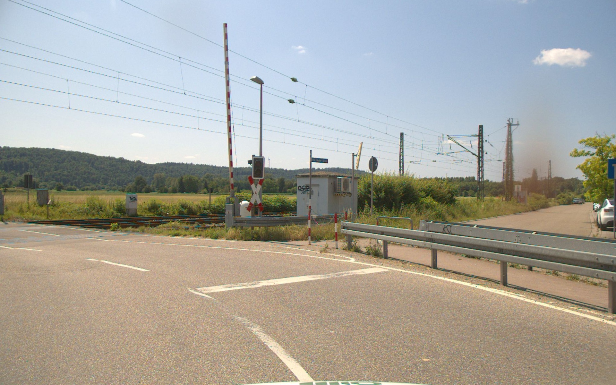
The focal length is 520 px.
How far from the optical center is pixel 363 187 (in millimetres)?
26940

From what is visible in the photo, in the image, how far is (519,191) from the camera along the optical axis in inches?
2777

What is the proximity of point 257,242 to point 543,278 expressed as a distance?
33.1 ft

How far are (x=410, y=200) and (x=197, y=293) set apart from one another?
2232 cm

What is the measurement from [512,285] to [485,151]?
2010 inches

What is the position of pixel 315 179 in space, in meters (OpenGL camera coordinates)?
(0.11, 0.42, -23.04)

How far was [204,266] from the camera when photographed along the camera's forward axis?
428 inches

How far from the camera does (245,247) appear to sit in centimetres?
1519

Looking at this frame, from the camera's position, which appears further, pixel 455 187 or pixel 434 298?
pixel 455 187

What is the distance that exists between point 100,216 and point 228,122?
18617 mm

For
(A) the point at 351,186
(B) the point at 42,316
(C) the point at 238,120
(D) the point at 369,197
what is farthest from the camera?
(D) the point at 369,197

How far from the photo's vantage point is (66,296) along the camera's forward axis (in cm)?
782

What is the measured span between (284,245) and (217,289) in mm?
7466

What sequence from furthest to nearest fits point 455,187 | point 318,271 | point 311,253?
point 455,187 → point 311,253 → point 318,271

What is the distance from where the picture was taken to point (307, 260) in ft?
38.7

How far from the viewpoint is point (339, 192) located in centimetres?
2275

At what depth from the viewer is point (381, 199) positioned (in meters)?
26.0

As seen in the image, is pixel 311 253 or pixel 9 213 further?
pixel 9 213

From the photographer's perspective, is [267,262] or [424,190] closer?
[267,262]

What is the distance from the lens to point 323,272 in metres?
9.85

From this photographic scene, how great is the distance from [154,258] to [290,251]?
11.8 ft

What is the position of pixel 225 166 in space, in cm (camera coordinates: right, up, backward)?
(-323, 79, -1907)

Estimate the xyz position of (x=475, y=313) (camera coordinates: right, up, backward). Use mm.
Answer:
(2063, -1508, -6578)
